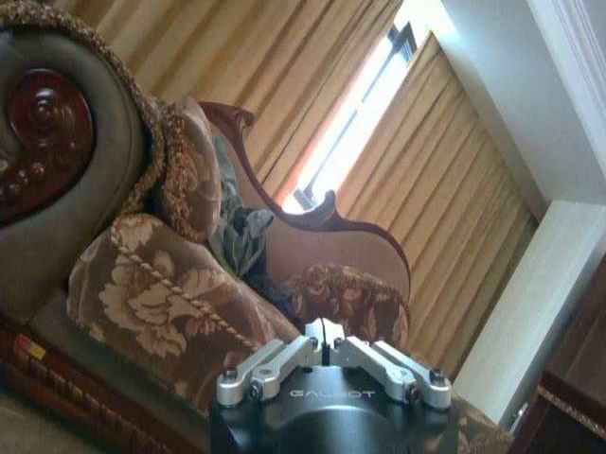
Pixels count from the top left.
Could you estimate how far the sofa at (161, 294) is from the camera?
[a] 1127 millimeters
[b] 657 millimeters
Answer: [b]
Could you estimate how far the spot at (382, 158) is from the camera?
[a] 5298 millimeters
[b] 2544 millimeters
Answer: [b]
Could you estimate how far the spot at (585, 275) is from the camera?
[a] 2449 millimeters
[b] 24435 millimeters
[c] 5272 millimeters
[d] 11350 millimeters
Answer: [a]
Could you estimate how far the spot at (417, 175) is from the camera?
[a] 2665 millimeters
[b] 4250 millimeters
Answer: [a]
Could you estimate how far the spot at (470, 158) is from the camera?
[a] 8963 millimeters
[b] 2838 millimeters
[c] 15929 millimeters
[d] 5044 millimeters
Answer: [b]
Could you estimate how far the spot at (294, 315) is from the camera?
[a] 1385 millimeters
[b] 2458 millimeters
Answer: [a]
